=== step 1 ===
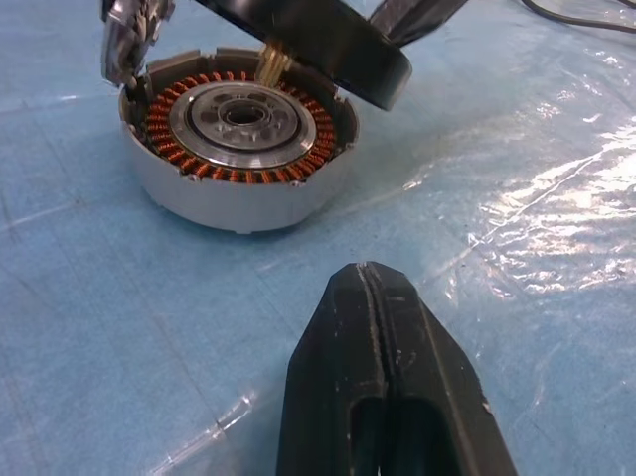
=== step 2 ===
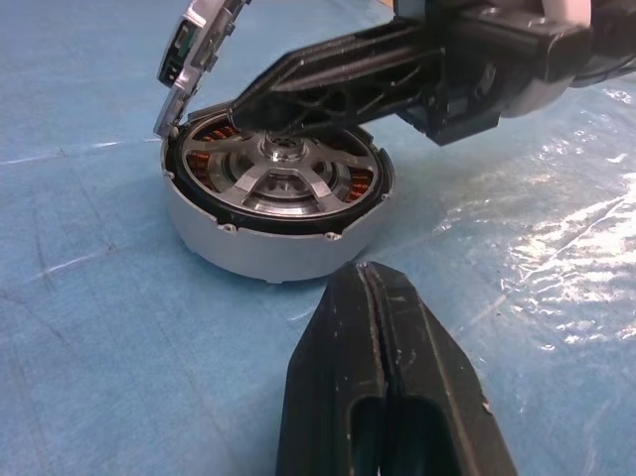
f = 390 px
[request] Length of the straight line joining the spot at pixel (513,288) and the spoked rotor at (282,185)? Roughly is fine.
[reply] 108 millimeters
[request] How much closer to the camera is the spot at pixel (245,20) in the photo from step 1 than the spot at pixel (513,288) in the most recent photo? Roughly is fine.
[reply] 73 millimeters
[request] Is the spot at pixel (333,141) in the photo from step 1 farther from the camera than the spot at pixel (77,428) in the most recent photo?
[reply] yes
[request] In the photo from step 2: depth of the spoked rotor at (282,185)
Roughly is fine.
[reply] 143 millimeters
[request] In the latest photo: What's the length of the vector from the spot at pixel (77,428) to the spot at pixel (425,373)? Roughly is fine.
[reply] 96 millimeters
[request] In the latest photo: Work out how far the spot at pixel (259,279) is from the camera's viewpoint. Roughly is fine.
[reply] 147 millimeters
